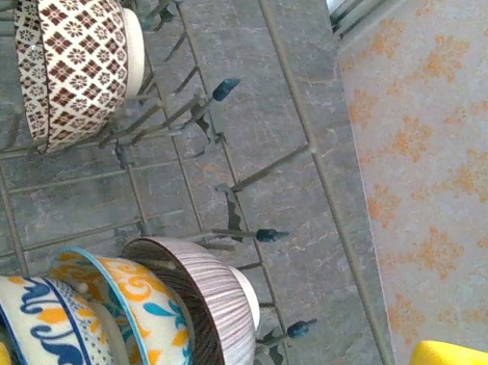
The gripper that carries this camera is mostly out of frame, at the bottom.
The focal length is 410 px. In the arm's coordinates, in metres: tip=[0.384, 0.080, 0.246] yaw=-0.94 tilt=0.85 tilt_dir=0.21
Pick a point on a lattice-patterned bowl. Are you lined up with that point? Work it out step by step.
Lattice-patterned bowl: pixel (75, 50)
Spot straight below the gripper: (111, 349)
Gap right in the image ~ -0.033 m
Gap up in the image ~ 0.138 m
Image right, in the arm's axes = (cos(yaw), sin(yaw)) = (cos(-0.94), sin(-0.94)) = (0.590, -0.808)
Image up, in the arm's axes = (-sin(yaw), cos(yaw)) = (0.808, 0.590)
Move = gap right * image right + gap up * image up = -0.033 * (0.590, -0.808) + 0.138 * (0.808, 0.590) = (0.092, 0.108) m
Target = tip + move = (0.384, 0.080) + (0.092, 0.108) = (0.476, 0.188) m
Distance to move = sqrt(0.092**2 + 0.108**2) = 0.142 m
Lined up (within 0.02 m)? 0.142 >= 0.02, so no
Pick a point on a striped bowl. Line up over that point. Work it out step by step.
Striped bowl: pixel (210, 311)
Spot straight below the gripper: (111, 349)
Gap right in the image ~ 0.042 m
Gap up in the image ~ 0.017 m
Image right, in the arm's axes = (cos(yaw), sin(yaw)) = (cos(-0.94), sin(-0.94)) = (0.590, -0.808)
Image up, in the arm's axes = (-sin(yaw), cos(yaw)) = (0.808, 0.590)
Move = gap right * image right + gap up * image up = 0.042 * (0.590, -0.808) + 0.017 * (0.808, 0.590) = (0.039, -0.024) m
Target = tip + move = (0.384, 0.080) + (0.039, -0.024) = (0.423, 0.056) m
Distance to move = sqrt(0.039**2 + (-0.024)**2) = 0.046 m
Lined up before the move (within 0.02 m)? 0.046 >= 0.02, so no
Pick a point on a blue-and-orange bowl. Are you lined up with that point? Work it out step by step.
Blue-and-orange bowl: pixel (55, 359)
Spot straight below the gripper: (111, 349)
Gap right in the image ~ -0.026 m
Gap up in the image ~ -0.003 m
Image right, in the arm's axes = (cos(yaw), sin(yaw)) = (cos(-0.94), sin(-0.94)) = (0.590, -0.808)
Image up, in the arm's axes = (-sin(yaw), cos(yaw)) = (0.808, 0.590)
Move = gap right * image right + gap up * image up = -0.026 * (0.590, -0.808) + (-0.003) * (0.808, 0.590) = (-0.018, 0.019) m
Target = tip + move = (0.384, 0.080) + (-0.018, 0.019) = (0.366, 0.099) m
Distance to move = sqrt((-0.018)**2 + 0.019**2) = 0.026 m
Lined up (within 0.02 m)? 0.026 >= 0.02, so no
